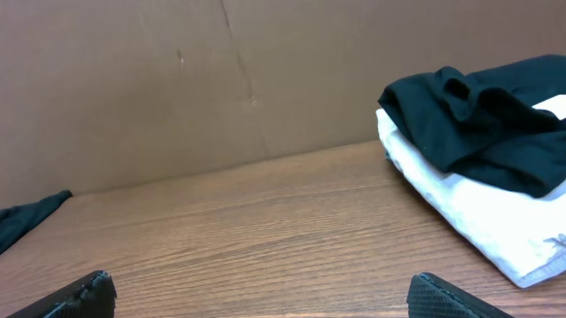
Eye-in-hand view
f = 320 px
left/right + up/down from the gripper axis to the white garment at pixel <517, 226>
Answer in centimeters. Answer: Right 22.1 cm; down 8.3 cm.
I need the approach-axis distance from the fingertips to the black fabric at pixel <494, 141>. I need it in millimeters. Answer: 220 mm.
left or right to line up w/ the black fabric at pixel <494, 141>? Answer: Right.
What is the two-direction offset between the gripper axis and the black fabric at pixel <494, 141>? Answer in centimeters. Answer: Right 22.7 cm; down 2.7 cm.
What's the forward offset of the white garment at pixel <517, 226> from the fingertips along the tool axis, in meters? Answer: 0.156 m.
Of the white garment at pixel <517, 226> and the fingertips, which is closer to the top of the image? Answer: The white garment at pixel <517, 226>.
